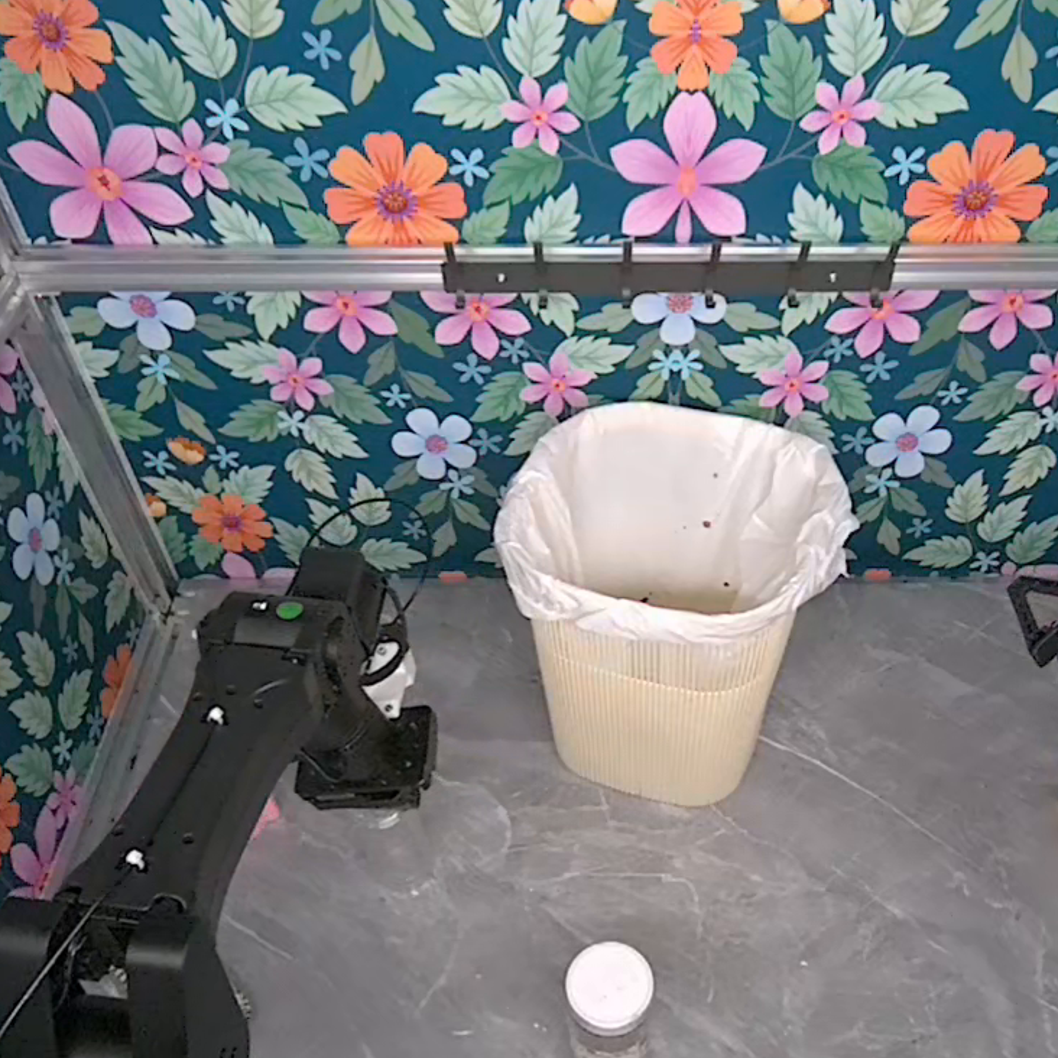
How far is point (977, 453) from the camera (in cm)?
112.7
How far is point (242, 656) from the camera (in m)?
0.596
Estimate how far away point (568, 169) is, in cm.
90.0
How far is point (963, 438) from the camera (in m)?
1.122
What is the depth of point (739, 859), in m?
1.001
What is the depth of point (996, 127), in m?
0.862
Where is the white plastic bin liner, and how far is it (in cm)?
(651, 519), 98.7 cm
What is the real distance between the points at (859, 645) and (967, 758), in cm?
17.8
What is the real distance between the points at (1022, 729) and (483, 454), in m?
0.634
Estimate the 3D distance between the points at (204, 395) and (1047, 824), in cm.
93.3
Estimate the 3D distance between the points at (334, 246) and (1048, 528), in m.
0.819
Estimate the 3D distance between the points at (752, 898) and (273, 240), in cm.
73.3
